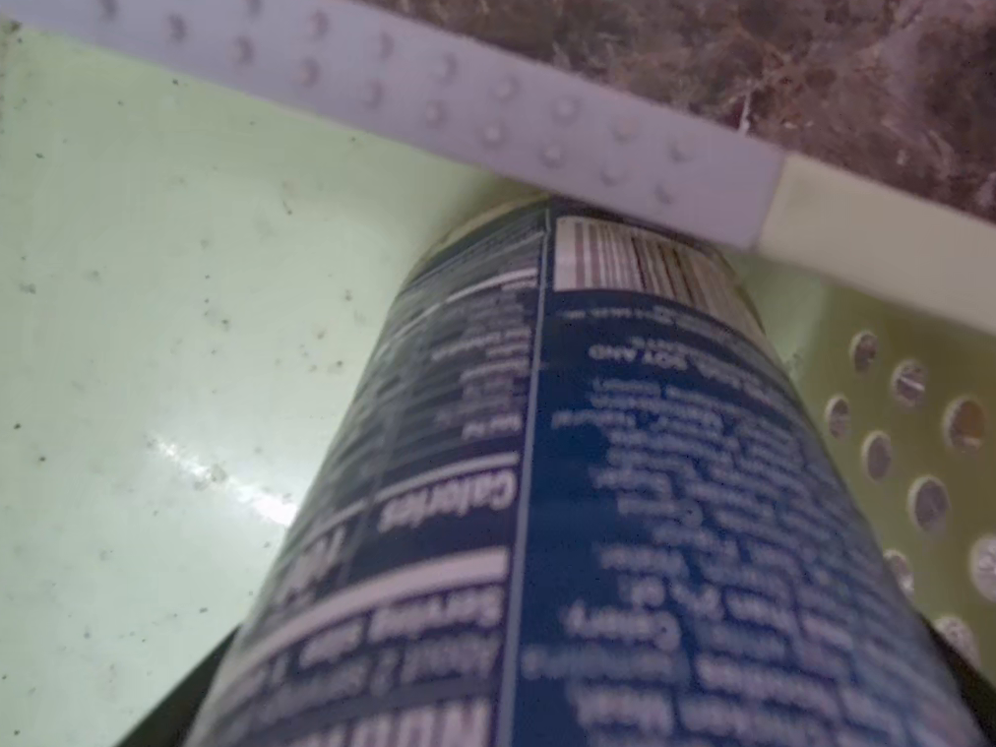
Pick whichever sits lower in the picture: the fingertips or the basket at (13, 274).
The fingertips

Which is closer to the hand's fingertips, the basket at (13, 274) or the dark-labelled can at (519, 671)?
The dark-labelled can

